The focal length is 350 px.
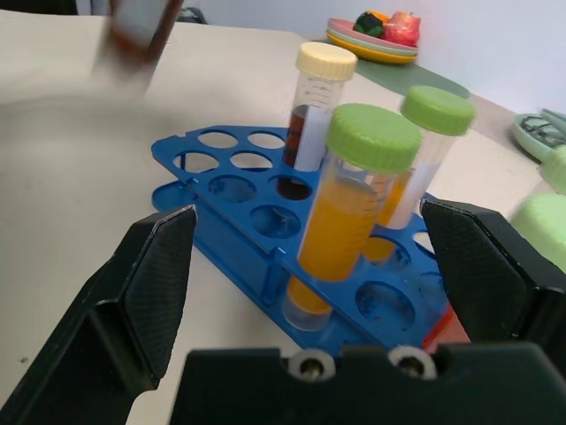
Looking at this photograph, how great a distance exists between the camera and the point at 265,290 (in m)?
0.188

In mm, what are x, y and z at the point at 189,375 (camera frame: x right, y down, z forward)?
(-12, 22, 47)

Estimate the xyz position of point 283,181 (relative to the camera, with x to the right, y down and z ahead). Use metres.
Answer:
(0.003, -0.020, 0.229)

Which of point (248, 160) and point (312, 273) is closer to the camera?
point (312, 273)

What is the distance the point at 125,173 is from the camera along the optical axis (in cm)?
26.0

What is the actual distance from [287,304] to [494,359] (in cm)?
14.4

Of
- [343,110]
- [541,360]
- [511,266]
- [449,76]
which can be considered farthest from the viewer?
[449,76]

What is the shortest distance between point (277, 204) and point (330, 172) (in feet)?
0.219

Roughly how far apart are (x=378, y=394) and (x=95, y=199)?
236 mm

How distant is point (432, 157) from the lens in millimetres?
180

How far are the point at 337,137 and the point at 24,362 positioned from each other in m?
0.162

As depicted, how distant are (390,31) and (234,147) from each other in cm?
60.5

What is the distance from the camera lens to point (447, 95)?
0.177 meters

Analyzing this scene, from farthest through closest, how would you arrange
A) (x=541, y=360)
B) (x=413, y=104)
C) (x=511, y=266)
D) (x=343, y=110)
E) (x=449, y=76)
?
(x=449, y=76)
(x=413, y=104)
(x=343, y=110)
(x=511, y=266)
(x=541, y=360)

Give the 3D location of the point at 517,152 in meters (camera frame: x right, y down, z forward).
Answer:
(0.319, -0.079, 0.462)

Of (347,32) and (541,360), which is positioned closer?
(541,360)

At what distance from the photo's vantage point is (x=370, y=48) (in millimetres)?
662

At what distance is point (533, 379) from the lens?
0.139 ft

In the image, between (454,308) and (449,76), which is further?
(449,76)

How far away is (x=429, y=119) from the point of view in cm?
16.5

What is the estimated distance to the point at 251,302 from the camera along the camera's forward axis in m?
0.197

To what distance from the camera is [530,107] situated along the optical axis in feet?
1.909

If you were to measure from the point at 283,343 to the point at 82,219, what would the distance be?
147mm
